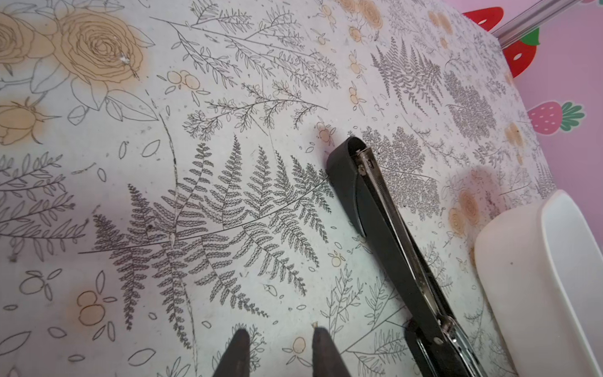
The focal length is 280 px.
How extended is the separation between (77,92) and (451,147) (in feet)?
1.209

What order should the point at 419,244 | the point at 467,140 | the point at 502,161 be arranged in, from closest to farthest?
the point at 419,244, the point at 467,140, the point at 502,161

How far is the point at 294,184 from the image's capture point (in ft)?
0.635

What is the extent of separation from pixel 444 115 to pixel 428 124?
0.048 meters

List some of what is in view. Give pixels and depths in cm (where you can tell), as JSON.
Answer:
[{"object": "white tray", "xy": [566, 288]}, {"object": "long black stapler", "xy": [383, 223], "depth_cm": 19.8}]

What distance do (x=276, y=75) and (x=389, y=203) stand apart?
0.122 meters

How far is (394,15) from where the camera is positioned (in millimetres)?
365

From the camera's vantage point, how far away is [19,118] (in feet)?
0.374

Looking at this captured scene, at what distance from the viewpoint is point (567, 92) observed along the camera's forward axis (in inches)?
23.82

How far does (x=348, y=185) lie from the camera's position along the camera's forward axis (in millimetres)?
204

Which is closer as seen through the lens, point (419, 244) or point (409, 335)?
point (409, 335)

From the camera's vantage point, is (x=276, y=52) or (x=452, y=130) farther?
(x=452, y=130)

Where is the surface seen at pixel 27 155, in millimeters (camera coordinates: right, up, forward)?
(-118, 13, 112)

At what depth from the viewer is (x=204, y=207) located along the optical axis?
15.2cm

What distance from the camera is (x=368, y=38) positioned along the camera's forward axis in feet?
1.012

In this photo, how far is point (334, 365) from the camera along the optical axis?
75 mm

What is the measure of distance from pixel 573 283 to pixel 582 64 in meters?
0.471

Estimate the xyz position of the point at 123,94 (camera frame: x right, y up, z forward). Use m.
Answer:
(-0.095, 0.047, 0.142)
